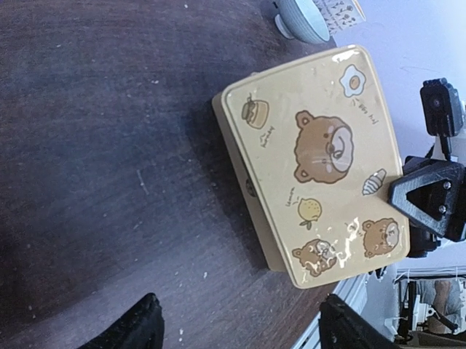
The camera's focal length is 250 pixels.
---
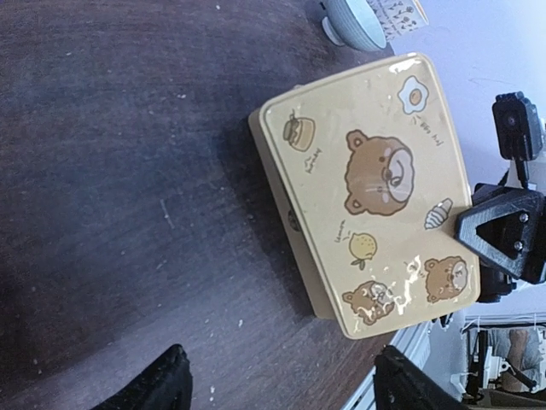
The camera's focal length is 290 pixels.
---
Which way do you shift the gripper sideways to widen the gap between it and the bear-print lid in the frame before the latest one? left
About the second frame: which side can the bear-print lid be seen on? right
